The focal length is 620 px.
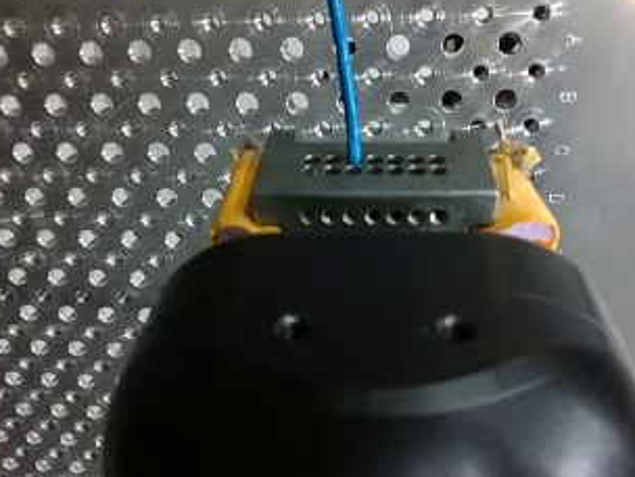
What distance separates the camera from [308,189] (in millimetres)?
123

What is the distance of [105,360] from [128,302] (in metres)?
0.039

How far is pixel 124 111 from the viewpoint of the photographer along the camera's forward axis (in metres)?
0.263

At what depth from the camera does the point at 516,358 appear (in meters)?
0.072

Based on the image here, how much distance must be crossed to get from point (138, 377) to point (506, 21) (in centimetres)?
19.6

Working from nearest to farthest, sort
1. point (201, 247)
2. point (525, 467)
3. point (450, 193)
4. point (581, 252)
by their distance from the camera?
point (525, 467) < point (450, 193) < point (581, 252) < point (201, 247)

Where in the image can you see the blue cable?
[345,72]

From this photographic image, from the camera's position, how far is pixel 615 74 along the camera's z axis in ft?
0.743

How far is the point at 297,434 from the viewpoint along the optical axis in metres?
0.068

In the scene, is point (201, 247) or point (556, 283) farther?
point (201, 247)

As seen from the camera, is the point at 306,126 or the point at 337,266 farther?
the point at 306,126

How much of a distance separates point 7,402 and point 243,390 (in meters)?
0.321

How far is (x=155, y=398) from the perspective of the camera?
0.251 feet

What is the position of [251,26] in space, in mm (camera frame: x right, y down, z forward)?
(-25, -80, 240)

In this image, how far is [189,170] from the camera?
10.65 inches

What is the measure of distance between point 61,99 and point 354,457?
240 mm

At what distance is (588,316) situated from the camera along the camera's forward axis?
0.081 metres

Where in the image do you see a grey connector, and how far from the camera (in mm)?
(377, 185), 122 mm

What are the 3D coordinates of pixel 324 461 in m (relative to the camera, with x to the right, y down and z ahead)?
(0.001, 0.024, 0.067)
